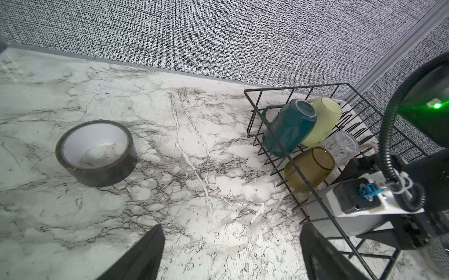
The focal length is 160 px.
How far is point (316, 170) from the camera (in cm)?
29.3
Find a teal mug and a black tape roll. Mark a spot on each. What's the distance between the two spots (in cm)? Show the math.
Teal mug: at (293, 123), depth ≈ 30.9 cm
Black tape roll: at (95, 150), depth ≈ 28.2 cm
Offset across the image ≈ 37.1 cm
Depth offset = 30.9 - 28.2 = 2.7 cm
Total distance = sqrt(offset across the image^2 + depth offset^2) = sqrt(37.1^2 + 2.7^2) = 37.2 cm
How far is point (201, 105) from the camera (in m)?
0.428
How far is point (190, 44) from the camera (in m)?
0.468
